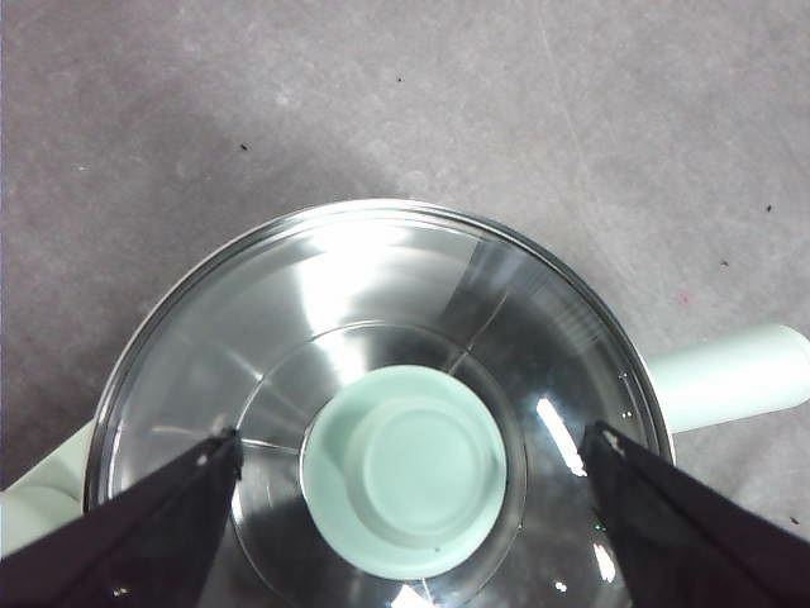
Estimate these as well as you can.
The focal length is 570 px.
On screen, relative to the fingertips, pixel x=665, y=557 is lower.
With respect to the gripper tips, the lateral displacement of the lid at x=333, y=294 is 2.7 cm to the left.
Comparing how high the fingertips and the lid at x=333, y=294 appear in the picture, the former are lower.
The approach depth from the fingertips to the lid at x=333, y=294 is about 6.7 cm.
